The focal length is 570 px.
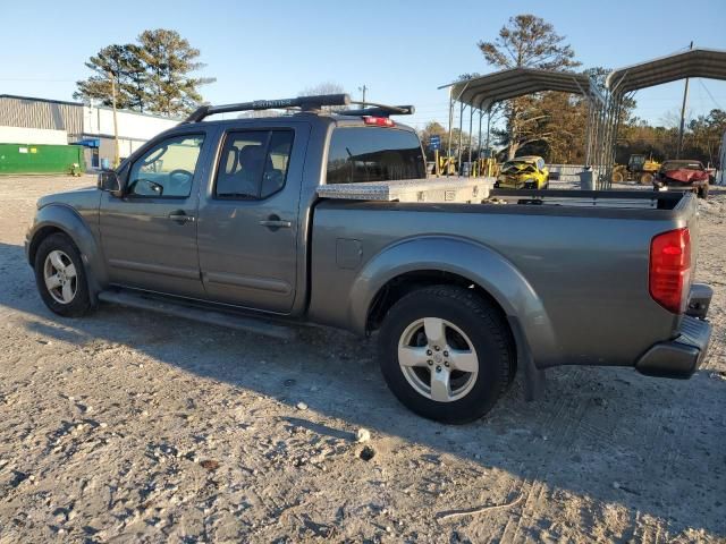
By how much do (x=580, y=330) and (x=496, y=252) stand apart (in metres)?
0.60

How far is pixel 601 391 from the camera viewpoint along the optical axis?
3963 mm

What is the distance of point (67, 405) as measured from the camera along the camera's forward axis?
363cm

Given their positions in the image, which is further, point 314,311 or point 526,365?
point 314,311

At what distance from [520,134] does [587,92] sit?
27.9 m

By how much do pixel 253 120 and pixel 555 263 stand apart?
251cm

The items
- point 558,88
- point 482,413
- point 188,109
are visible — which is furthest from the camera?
point 188,109

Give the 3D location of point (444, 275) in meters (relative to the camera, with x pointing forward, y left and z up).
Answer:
(3.46, -0.49, -0.02)

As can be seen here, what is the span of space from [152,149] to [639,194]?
3846mm

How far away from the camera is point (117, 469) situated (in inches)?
115

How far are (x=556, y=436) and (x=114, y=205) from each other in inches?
154

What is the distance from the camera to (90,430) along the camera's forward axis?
3.31 m

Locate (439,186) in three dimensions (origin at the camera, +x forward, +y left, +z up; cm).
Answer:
(414, -55, 62)

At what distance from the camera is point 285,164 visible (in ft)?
13.3

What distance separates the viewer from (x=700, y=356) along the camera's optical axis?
114 inches

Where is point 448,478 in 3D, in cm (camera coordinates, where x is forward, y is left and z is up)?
(290, -43, -105)

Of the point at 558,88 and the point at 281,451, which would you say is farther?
the point at 558,88

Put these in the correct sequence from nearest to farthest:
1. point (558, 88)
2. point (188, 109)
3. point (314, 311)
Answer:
point (314, 311)
point (558, 88)
point (188, 109)

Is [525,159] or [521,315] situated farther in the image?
[525,159]

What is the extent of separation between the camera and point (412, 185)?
13.0 feet

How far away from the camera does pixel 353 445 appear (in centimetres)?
320

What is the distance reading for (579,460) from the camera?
3.08m

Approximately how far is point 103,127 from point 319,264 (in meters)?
56.8
